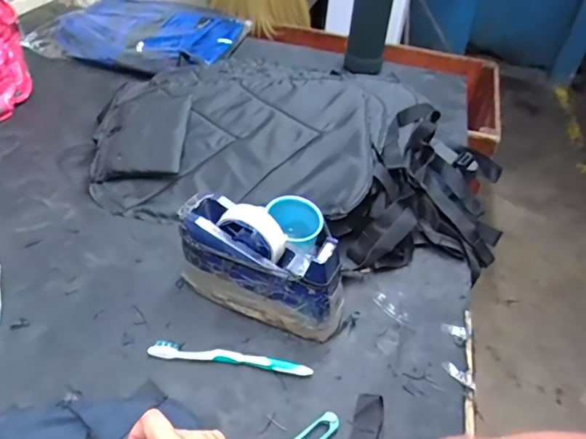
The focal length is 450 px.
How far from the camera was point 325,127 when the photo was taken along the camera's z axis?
0.707 meters

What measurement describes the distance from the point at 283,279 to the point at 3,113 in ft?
2.241

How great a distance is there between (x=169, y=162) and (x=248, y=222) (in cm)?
24.9

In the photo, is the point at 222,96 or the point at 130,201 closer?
the point at 130,201

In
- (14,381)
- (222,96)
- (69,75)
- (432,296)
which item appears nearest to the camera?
(14,381)

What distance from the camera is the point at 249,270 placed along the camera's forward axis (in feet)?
1.682

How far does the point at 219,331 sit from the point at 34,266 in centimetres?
26.4

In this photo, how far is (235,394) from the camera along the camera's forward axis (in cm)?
47.9

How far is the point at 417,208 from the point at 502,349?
1.024 metres

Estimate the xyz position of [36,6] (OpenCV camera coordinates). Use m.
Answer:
(-0.748, -0.621, 1.320)

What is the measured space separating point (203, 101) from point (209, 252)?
0.342m

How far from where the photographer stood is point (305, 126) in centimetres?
72.1

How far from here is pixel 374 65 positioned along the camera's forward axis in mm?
1102

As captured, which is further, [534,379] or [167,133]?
[534,379]

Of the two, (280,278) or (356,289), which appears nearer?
(280,278)

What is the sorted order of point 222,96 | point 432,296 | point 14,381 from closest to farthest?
point 14,381 < point 432,296 < point 222,96

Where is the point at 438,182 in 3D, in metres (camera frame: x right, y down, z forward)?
(0.242, -0.063, 0.756)

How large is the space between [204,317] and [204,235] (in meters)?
0.106

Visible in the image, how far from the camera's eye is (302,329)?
527mm

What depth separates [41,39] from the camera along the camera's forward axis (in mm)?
1091

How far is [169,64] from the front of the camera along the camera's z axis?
3.312 feet

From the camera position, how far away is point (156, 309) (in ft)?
1.822

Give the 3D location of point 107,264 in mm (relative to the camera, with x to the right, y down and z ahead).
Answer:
(-250, 60, 608)
